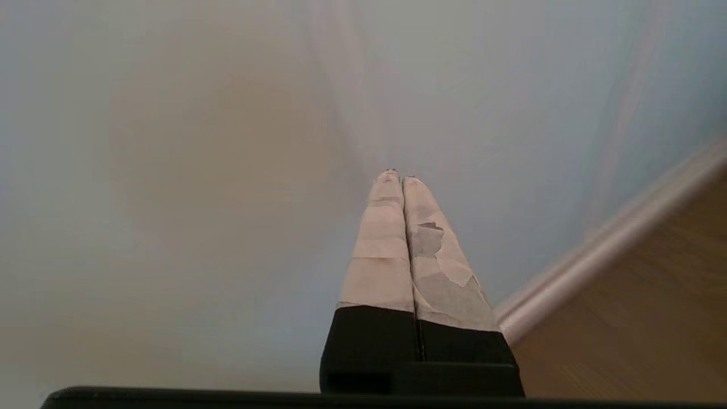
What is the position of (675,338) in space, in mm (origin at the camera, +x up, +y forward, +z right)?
(-303, 825, 709)

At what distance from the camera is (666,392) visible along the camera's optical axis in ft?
2.463

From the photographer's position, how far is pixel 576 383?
805mm

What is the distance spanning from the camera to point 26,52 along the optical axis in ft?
0.647

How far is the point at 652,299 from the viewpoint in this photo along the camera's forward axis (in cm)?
88.1

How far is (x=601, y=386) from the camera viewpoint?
792 millimetres

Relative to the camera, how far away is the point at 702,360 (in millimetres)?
779

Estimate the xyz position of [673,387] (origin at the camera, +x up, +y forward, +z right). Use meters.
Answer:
(-0.383, 0.763, 0.653)

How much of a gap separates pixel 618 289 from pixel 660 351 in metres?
0.166

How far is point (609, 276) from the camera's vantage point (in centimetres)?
96.0

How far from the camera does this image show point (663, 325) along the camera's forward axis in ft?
2.788

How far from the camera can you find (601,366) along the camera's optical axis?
0.819 m

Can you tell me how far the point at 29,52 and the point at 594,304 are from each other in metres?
1.110

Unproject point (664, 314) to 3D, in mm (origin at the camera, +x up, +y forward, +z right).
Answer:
(-260, 861, 717)
